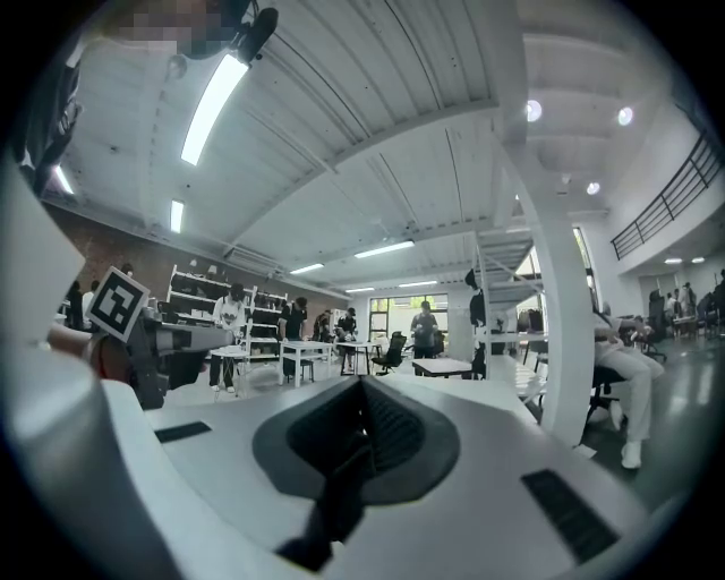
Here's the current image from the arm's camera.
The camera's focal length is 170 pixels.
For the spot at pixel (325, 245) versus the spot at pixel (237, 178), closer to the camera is the spot at pixel (237, 178).
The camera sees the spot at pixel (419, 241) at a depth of ten feet.
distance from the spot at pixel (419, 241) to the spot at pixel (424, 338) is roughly six feet
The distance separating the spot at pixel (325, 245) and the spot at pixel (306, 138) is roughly eight feet.
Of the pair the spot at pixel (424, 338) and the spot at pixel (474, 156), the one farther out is the spot at pixel (424, 338).
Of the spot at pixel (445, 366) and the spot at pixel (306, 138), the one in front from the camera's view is the spot at pixel (306, 138).
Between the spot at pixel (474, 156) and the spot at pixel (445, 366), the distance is eight feet.
